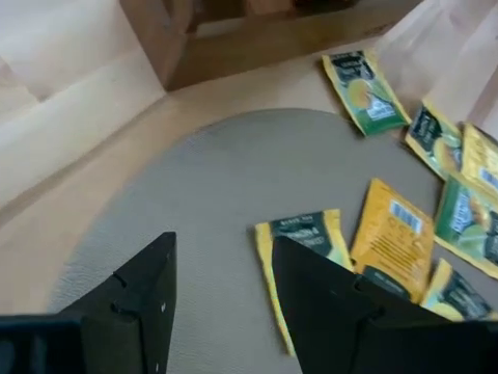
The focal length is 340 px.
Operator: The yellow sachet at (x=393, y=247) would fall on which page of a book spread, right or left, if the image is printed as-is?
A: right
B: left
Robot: A
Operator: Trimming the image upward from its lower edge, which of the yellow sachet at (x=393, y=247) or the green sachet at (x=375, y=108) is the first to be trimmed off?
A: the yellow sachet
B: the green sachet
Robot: A
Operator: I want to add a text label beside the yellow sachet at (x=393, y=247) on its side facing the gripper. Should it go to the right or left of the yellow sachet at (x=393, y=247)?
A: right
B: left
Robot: B
